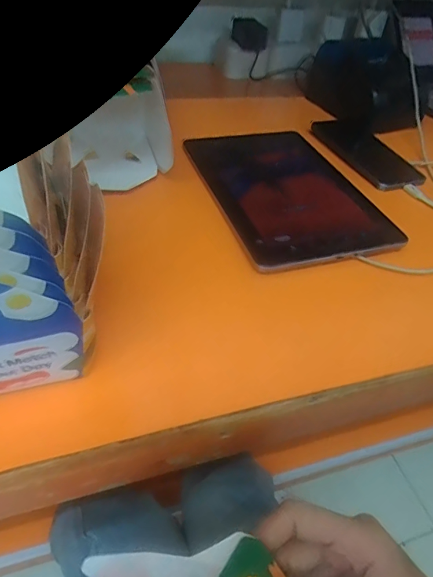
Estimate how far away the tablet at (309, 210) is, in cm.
47.1
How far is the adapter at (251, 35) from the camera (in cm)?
71.8
